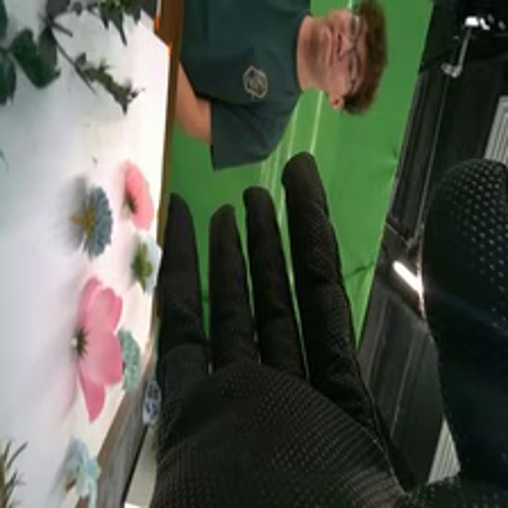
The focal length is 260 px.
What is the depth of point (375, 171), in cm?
144.8
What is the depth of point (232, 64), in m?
0.801
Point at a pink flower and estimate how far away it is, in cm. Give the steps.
Position in the image: (98, 345)
Endpoints: (75, 349), (121, 349)
Size in pixels = 121 - 75 = 46 px
Physical size ≈ 4.5 cm
Distance = focal length × physical size / size in pixels = 260 × 4.5 / 46 = 25.4 cm
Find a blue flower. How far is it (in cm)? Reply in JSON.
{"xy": [130, 352], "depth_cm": 33.7}
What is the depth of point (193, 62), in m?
0.790
